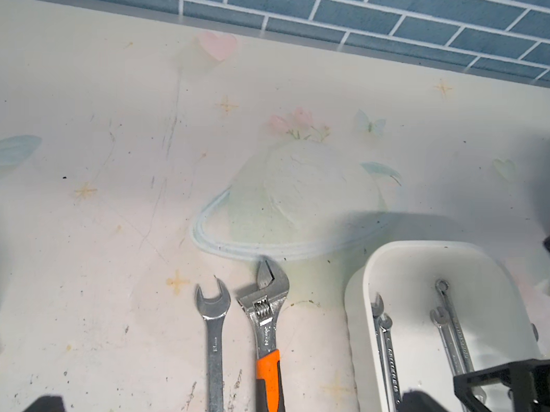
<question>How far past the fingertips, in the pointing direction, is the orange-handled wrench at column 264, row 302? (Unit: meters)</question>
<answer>Around 0.209 meters</answer>
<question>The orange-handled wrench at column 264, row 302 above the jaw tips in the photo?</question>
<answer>Yes</answer>
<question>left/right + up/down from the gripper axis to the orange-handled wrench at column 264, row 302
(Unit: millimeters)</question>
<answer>34 millimeters to the right / 160 millimeters down</answer>
